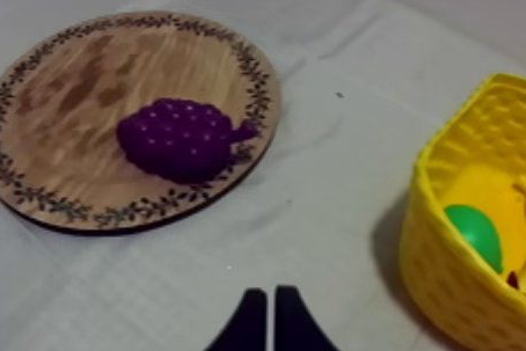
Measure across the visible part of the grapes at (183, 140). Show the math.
Physical size ≈ 6.4 cm
Opposite edges: (170, 180), (197, 101)
Size in pixels = √((197 − 170)² + (180 − 101)²) = 83 px
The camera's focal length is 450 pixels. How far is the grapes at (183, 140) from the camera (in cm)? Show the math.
Depth = focal length × physical size / size in pixels = 450 × 6.4 / 83 = 34.7 cm
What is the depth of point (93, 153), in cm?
36.0
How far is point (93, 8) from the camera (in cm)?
48.3
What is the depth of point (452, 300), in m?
0.267
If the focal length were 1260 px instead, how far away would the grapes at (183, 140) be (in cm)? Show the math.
Depth = focal length × physical size / size in pixels = 1260 × 6.4 / 83 = 97.2 cm
